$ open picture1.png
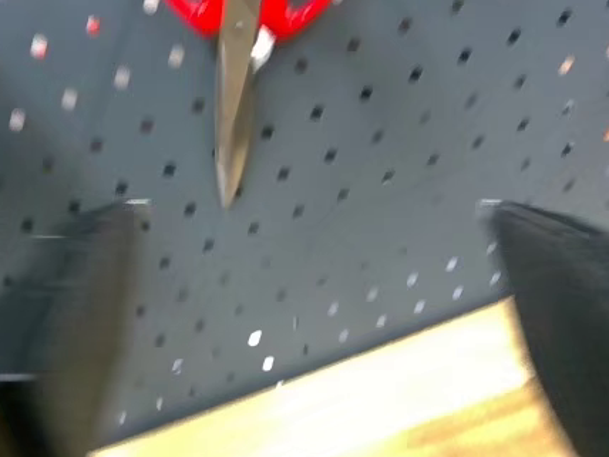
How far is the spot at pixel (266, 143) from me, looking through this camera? approximately 25.8 cm
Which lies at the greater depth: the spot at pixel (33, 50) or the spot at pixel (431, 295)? the spot at pixel (431, 295)
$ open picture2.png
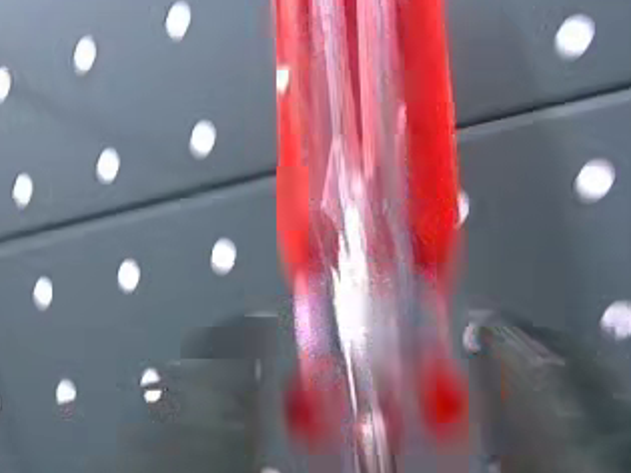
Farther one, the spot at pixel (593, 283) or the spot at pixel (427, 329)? the spot at pixel (593, 283)
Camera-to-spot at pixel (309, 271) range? approximately 9.8 cm
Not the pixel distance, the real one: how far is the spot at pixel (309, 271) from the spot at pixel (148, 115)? approximately 9.2 cm
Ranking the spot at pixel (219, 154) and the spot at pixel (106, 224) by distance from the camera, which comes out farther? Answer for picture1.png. the spot at pixel (219, 154)
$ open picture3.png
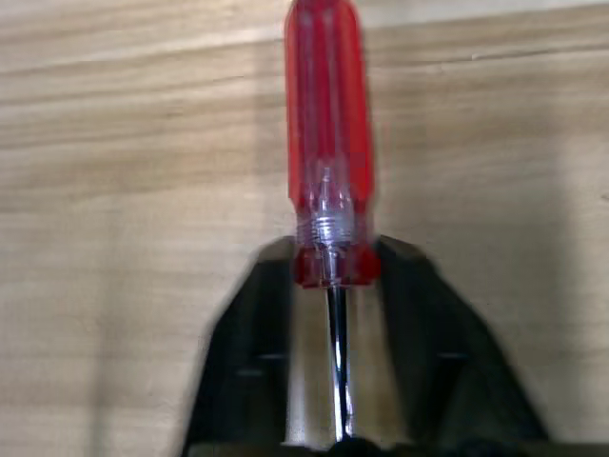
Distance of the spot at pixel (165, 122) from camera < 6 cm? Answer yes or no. no
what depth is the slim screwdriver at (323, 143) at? approximately 9.7 cm
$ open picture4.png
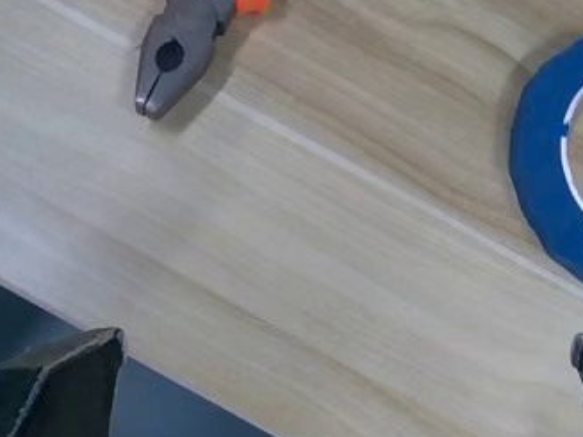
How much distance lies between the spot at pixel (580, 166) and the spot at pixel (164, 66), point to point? approximately 15.1 cm
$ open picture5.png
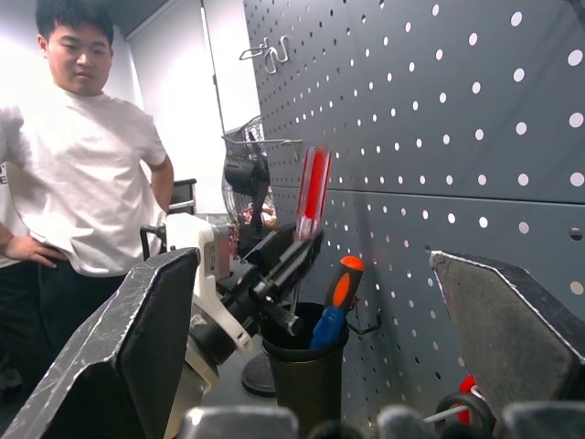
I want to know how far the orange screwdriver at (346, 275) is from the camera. approximately 32.8 cm
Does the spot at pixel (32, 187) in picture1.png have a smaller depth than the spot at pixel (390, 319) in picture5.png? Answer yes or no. yes
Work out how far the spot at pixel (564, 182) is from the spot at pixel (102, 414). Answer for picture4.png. approximately 19.7 cm
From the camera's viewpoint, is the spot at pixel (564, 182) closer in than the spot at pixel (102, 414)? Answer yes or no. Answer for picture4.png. no
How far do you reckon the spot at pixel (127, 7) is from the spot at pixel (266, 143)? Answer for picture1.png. approximately 8.4 cm
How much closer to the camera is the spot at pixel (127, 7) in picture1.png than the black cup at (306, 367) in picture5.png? 10.8 cm
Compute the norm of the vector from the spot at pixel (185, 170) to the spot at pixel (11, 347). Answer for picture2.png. approximately 6.7 cm
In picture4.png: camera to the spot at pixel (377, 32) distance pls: approximately 25.7 cm
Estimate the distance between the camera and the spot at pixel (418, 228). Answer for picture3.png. approximately 11.1 cm
